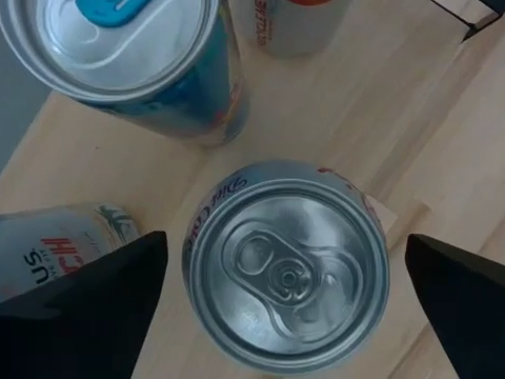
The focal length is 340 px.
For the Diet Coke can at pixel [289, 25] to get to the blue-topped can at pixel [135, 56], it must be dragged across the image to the left.
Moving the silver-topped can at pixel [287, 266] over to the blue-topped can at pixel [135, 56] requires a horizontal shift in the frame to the left.
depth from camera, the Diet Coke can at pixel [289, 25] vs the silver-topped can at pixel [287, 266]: farther
